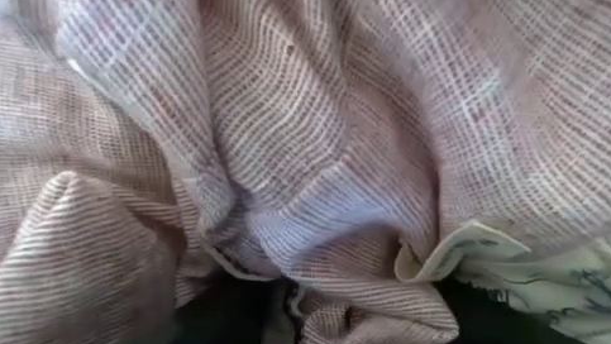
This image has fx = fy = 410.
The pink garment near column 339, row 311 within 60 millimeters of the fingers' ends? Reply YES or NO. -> YES
